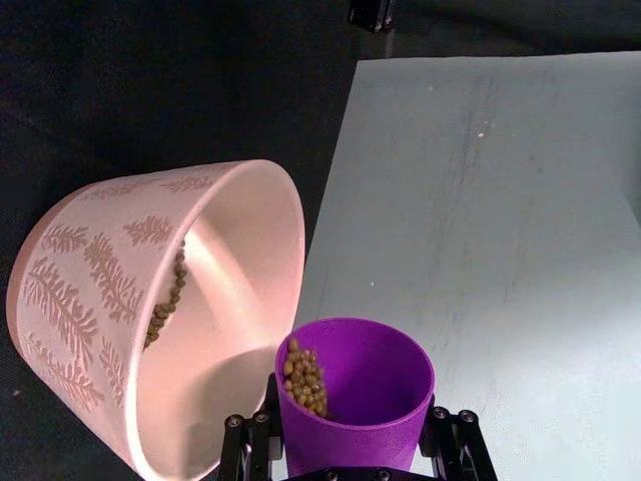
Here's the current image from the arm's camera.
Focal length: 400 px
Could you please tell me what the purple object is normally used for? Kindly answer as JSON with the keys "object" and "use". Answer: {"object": "purple cup", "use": "holding drinks or other small contents"}
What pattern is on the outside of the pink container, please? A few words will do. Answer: Darker pink leafy, fern-like fronds
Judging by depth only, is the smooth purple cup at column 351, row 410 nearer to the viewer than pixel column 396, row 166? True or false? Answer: true
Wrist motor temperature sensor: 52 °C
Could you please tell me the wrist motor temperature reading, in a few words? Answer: 52 °C
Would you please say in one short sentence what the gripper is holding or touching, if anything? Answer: The gripper is holding a purple cup with small brownish pellets in it.
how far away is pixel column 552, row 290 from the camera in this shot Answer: around 0.671 m
